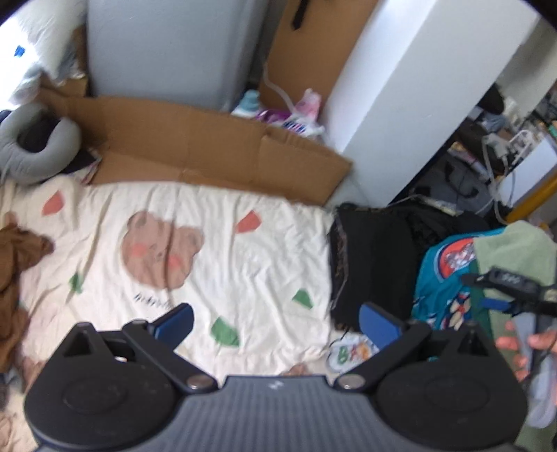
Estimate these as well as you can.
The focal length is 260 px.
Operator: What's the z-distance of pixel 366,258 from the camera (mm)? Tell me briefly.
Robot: The depth of pixel 366,258 is 605 mm.
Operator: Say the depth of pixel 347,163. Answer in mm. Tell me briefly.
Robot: The distance from the camera to pixel 347,163 is 657 mm.
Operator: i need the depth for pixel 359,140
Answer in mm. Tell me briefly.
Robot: Pixel 359,140 lies at roughly 607 mm from the camera.
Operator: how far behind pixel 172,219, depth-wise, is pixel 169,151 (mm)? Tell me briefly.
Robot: Taking pixel 172,219 as the reference, pixel 169,151 is farther away by 93 mm.
